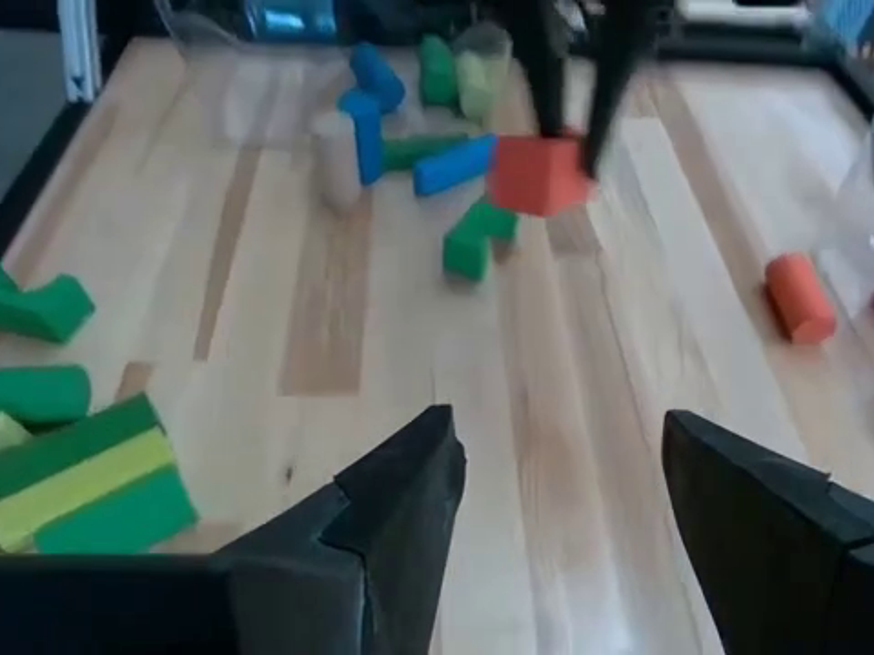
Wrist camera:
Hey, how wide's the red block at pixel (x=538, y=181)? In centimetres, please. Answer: 4.0 cm
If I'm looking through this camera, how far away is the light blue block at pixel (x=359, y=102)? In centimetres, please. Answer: 42.0 cm
